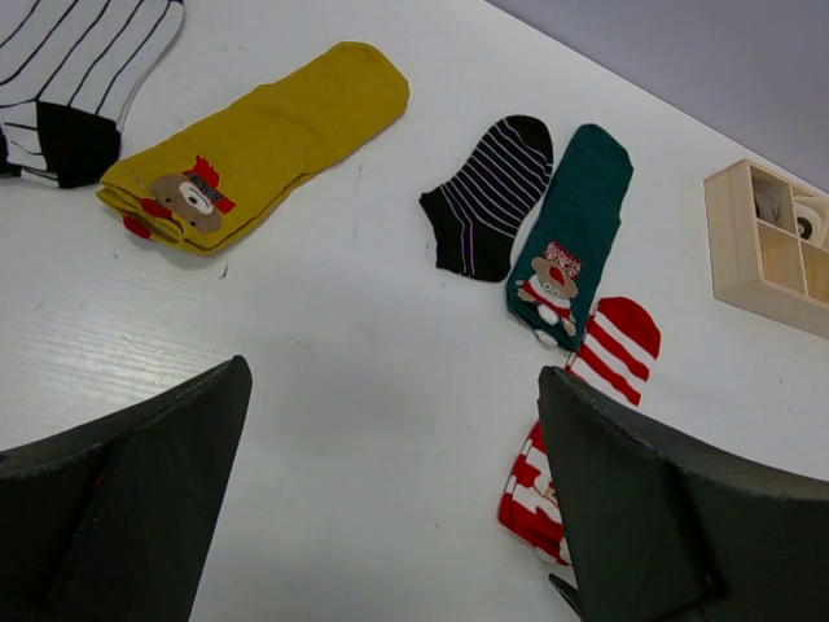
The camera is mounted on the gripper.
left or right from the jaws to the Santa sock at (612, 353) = Right
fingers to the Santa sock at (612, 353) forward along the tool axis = 197mm
